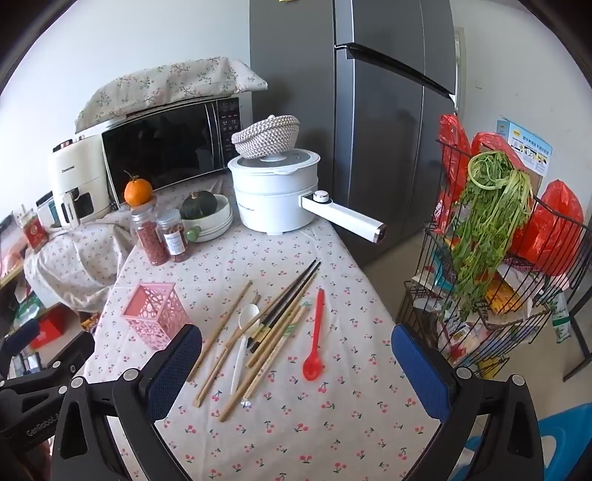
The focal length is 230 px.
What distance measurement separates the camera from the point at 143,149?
49.2 cm

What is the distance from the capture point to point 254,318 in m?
0.363

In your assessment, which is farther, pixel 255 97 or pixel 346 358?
pixel 255 97

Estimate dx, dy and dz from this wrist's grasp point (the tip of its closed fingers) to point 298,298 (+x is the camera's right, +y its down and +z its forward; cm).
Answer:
(0.1, 3.4, 28.5)

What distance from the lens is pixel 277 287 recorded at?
44.1 centimetres

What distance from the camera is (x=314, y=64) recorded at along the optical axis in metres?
0.491

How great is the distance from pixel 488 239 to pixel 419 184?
31.67 inches

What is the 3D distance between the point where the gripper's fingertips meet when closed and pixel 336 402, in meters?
0.205

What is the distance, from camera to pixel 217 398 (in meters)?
0.264

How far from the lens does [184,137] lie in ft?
1.816

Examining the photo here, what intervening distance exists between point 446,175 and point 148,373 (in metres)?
0.487

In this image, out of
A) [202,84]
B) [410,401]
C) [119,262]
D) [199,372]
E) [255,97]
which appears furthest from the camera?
[255,97]

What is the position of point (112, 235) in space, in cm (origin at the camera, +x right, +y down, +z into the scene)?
(-58.5, -8.0, 54.4)

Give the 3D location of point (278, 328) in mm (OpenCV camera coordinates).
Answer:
(-31, 112, 362)

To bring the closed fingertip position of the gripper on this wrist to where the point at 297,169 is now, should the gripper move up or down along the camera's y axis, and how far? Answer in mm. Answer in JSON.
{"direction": "up", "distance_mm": 231}

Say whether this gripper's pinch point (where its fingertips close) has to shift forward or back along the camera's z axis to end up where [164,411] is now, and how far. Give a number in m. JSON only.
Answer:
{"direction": "back", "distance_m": 0.071}

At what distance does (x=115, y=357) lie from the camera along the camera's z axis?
0.291 m

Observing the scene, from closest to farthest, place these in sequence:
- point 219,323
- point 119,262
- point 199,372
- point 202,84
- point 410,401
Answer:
point 410,401 < point 199,372 < point 219,323 < point 202,84 < point 119,262

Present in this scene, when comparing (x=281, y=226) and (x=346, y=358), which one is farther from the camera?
(x=281, y=226)

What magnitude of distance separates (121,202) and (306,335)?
0.649m

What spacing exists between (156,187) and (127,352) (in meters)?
0.501

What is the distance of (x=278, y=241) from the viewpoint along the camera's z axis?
0.561 m

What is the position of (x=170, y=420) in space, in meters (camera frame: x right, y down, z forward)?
(-0.180, 0.226, 0.225)

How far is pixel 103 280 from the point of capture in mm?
584

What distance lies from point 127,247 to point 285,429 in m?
0.710

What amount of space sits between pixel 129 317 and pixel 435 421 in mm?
459

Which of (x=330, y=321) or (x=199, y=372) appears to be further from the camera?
(x=330, y=321)
